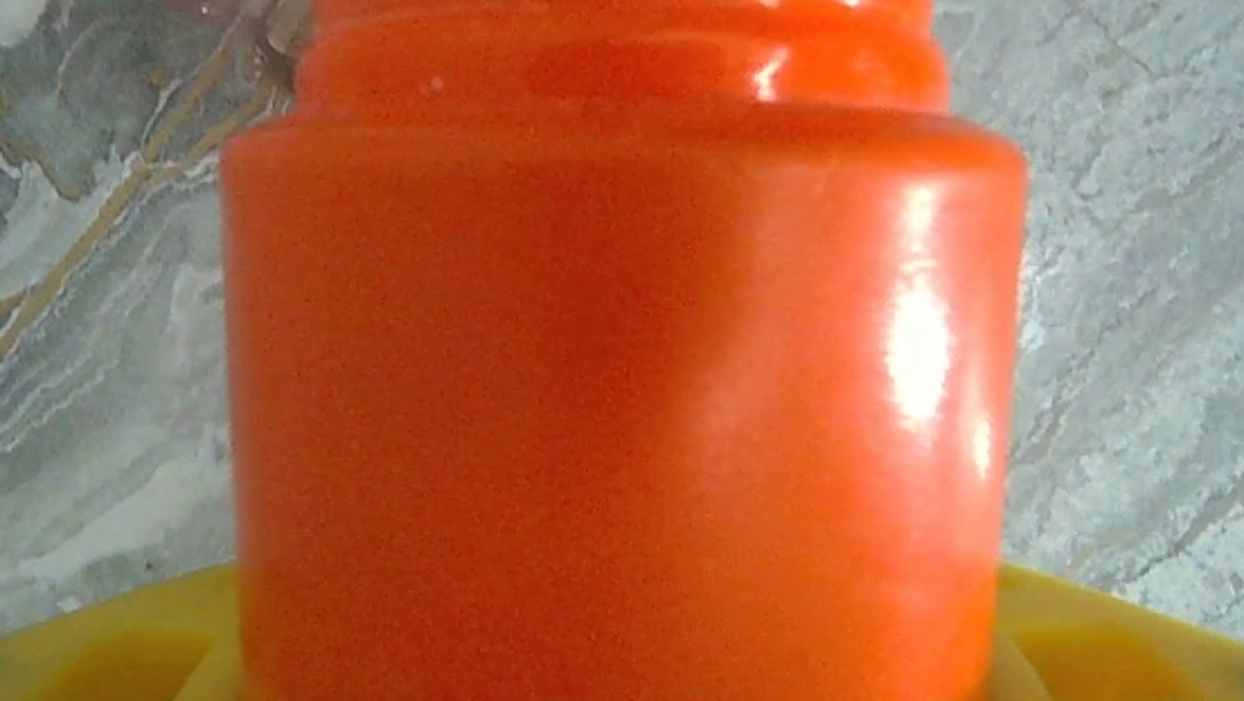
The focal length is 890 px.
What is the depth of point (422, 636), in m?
0.053
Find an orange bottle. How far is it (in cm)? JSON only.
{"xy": [625, 242], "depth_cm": 4.9}
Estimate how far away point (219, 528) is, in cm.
12.3
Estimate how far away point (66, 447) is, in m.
0.120
